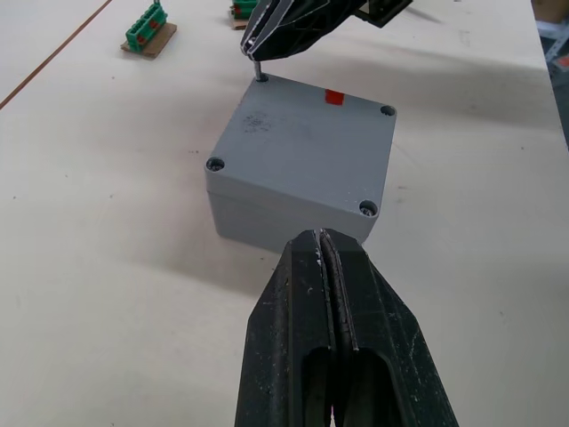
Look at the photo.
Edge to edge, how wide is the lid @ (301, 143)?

7.3 cm.

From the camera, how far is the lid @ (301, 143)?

15.6 cm.

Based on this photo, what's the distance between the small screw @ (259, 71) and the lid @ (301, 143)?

5.0 cm.

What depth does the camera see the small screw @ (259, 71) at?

17.7 cm.

